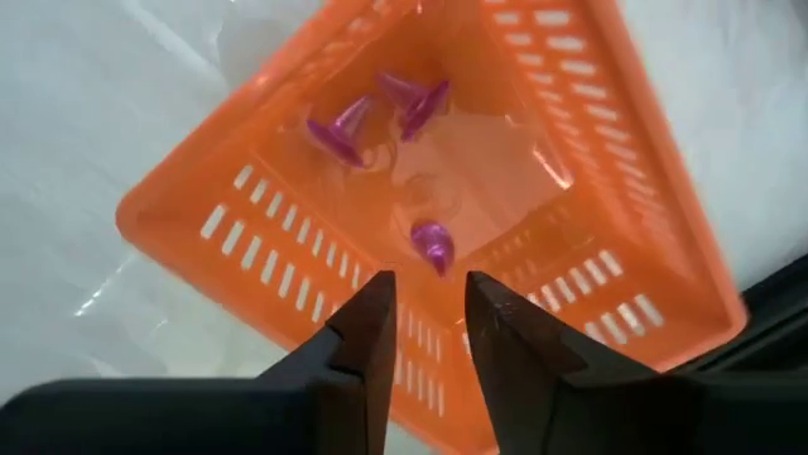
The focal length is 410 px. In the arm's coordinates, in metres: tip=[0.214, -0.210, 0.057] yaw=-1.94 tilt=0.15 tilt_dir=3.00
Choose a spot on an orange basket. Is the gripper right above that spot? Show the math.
Orange basket: at (543, 169)
Where the gripper would land: (422, 200)
Error right in the picture ≈ 0.046 m
Error up in the picture ≈ 0.011 m
Picture right, in the arm's axes = (cos(yaw), sin(yaw)) = (cos(-1.94), sin(-1.94)) = (-0.361, -0.933)
Picture up, in the arm's axes = (-sin(yaw), cos(yaw)) = (0.933, -0.361)
Move = error right * picture right + error up * picture up = 0.046 * (-0.361, -0.933) + 0.011 * (0.933, -0.361) = (-0.006, -0.047) m
Target = tip + move = (0.214, -0.210) + (-0.006, -0.047) = (0.208, -0.257) m
Distance to move = sqrt((-0.006)^2 + (-0.047)^2) = 0.047 m
Lined up (within 0.02 m)? 0.047 >= 0.02, so no
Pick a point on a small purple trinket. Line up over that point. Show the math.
Small purple trinket: at (433, 242)
Where the gripper would land: (422, 200)
Error right in the picture ≈ 0.005 m
Error up in the picture ≈ -0.018 m
Picture right, in the arm's axes = (cos(yaw), sin(yaw)) = (cos(-1.94), sin(-1.94)) = (-0.361, -0.933)
Picture up, in the arm's axes = (-sin(yaw), cos(yaw)) = (0.933, -0.361)
Move = error right * picture right + error up * picture up = 0.005 * (-0.361, -0.933) + (-0.018) * (0.933, -0.361) = (-0.019, 0.002) m
Target = tip + move = (0.214, -0.210) + (-0.019, 0.002) = (0.195, -0.208) m
Distance to move = sqrt((-0.019)^2 + 0.002^2) = 0.019 m
Lined up to begin with (within 0.02 m)? 0.019 < 0.02, so yes
